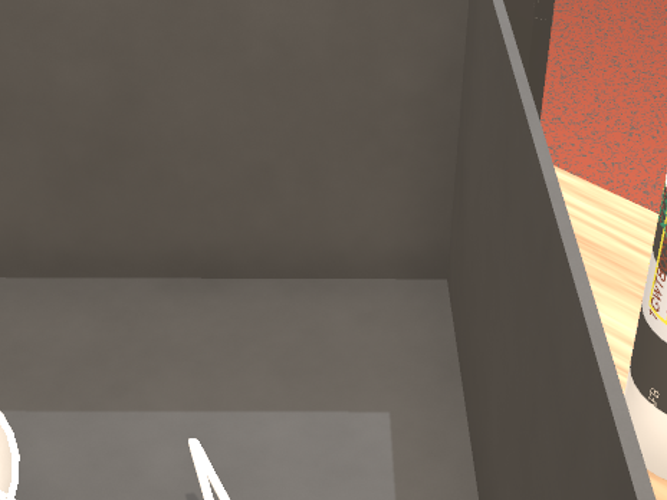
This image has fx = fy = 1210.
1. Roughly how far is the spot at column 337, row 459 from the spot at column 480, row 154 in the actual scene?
16.8 centimeters
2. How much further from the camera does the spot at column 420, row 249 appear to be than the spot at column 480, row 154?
13.9 centimeters
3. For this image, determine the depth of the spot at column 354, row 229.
71.3 centimeters
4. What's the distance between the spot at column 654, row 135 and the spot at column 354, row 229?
195.6 centimeters
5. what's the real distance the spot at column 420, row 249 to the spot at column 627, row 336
13.0 centimeters
